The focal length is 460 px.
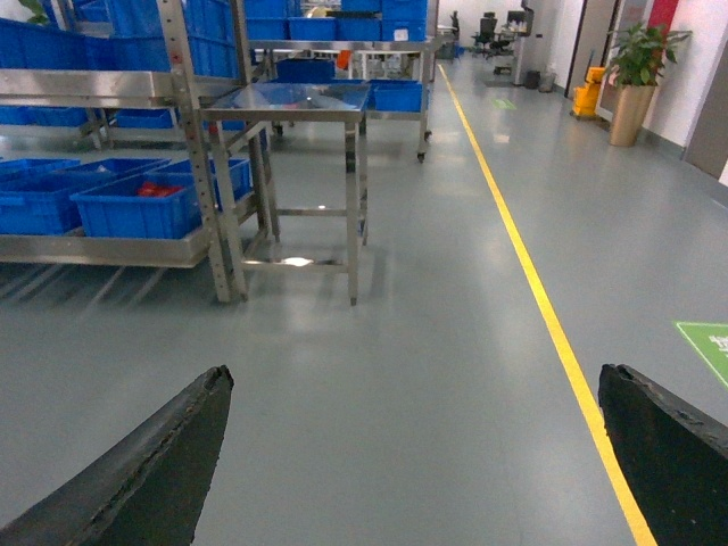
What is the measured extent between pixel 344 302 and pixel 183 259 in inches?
25.76

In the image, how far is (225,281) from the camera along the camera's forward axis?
72.90 inches

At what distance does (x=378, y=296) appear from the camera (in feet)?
6.524

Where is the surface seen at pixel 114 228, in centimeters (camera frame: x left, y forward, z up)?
(91.4, 161.7, 19.7)

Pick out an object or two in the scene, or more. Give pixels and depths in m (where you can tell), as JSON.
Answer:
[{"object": "table", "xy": [298, 108]}, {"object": "green floor marking", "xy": [708, 342], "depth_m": 1.725}, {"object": "potted plant", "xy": [637, 68]}]

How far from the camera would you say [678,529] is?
0.080 meters

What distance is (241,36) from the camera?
194.6 cm

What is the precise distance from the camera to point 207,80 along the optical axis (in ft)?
5.696

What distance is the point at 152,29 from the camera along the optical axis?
171.3 cm

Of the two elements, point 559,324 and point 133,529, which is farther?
point 559,324

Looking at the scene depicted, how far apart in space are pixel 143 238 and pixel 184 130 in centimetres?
40.9

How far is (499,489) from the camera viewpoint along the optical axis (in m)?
1.186

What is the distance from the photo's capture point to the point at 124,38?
172.9cm

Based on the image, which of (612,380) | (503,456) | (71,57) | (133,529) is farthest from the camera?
(71,57)

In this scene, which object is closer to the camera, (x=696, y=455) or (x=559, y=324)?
(x=696, y=455)

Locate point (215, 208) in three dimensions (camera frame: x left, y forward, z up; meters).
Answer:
(0.584, 1.708, 0.279)

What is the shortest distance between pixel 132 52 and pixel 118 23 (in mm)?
102

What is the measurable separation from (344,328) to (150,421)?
1.715 m
